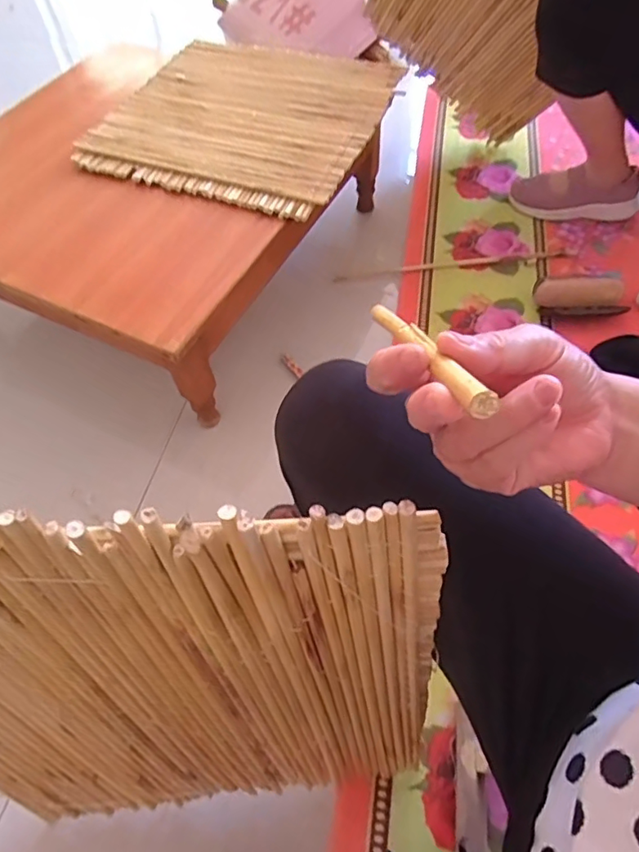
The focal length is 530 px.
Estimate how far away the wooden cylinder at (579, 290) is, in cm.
97.9
